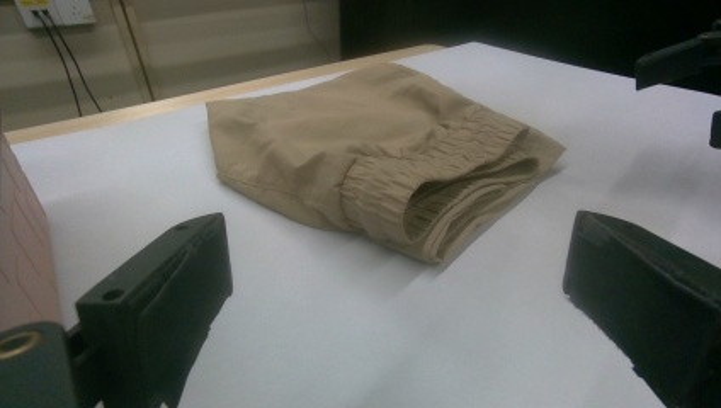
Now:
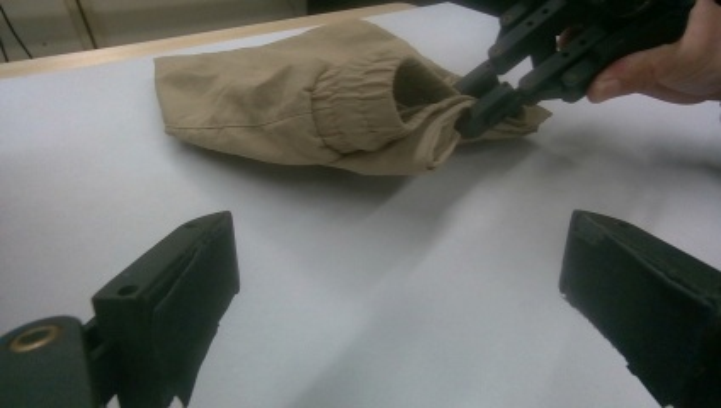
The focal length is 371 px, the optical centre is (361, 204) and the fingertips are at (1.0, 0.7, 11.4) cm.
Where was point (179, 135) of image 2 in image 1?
[229, 183]
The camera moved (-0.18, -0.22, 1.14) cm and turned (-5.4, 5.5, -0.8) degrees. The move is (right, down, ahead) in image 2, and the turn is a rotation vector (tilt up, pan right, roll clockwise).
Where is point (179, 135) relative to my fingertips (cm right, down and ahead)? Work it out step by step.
Match in image 1: (229, 183)
Lens distortion: small
Without the rotation = (229, 183) rotated by (5.4, -5.5, 0.8) degrees = (186, 144)
Parallax in y = 144 - 135 = 9 px, too small to triangulate
Estimated depth ≈ 24.7 cm
Right of the camera = (x - centre x) × depth / focal length = (179 - 361) × 24.7 / 371 = -12.1 cm
Down from the camera = (y - centre y) × depth / focal length = (135 - 204) × 24.7 / 371 = -4.6 cm
Offset = (right, down, depth) - fingertips = (-12.1, -4.6, 24.7) - (1.0, 0.7, 11.4) = (-13.1, -5.3, 13.3) cm
Between the fingers? no
